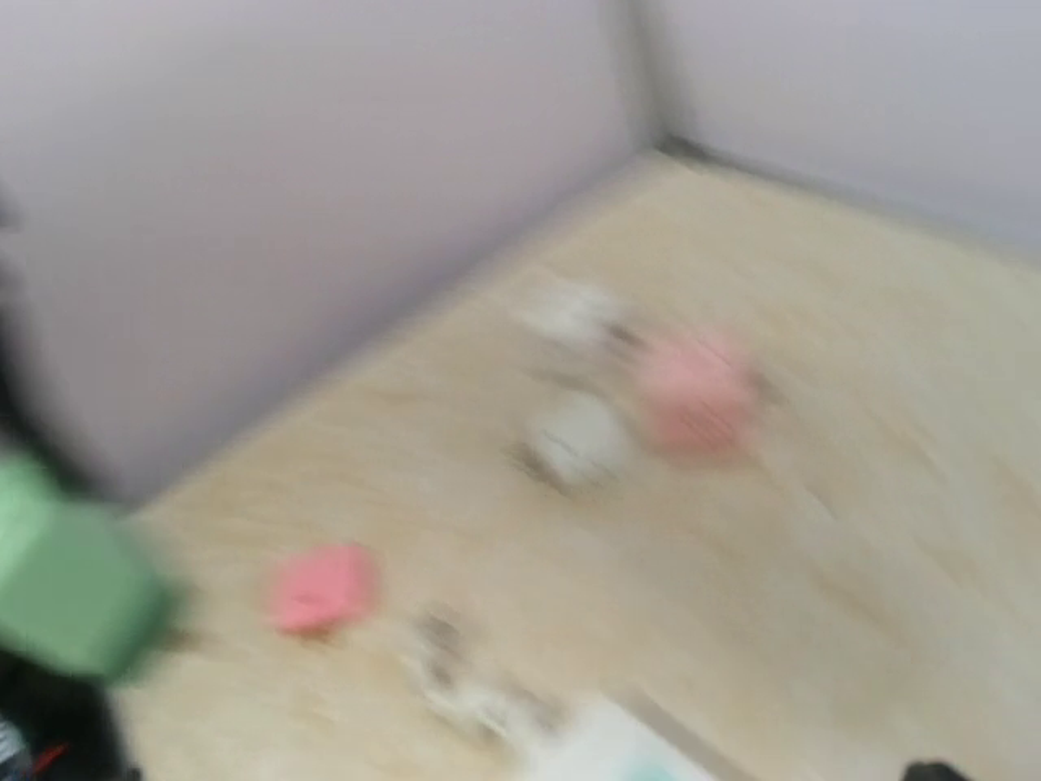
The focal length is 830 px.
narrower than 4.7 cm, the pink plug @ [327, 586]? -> No.
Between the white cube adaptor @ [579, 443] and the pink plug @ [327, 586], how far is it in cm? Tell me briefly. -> It's about 19.4 cm.
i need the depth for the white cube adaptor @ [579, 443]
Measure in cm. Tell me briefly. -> The white cube adaptor @ [579, 443] sits about 56.2 cm away.
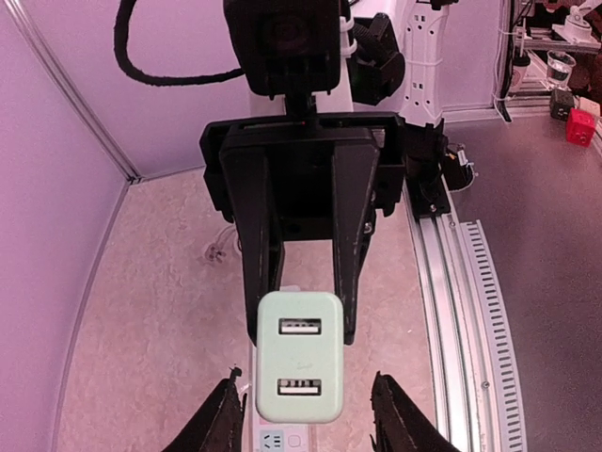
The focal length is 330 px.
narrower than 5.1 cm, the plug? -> Yes.
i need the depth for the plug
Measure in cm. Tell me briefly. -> The plug sits about 9.1 cm away.
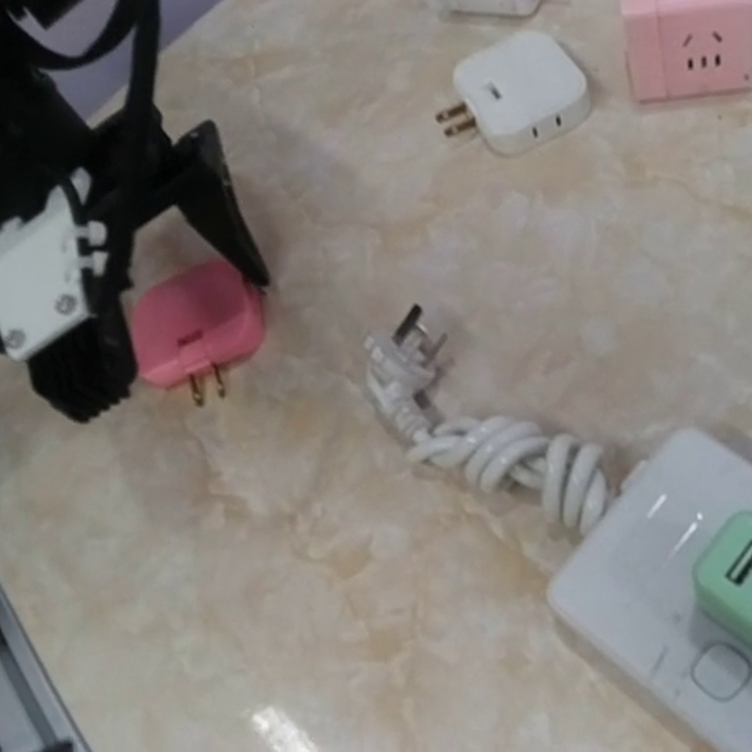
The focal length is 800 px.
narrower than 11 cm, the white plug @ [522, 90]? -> Yes.
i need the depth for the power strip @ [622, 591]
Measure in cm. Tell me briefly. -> The power strip @ [622, 591] sits about 24.5 cm away.
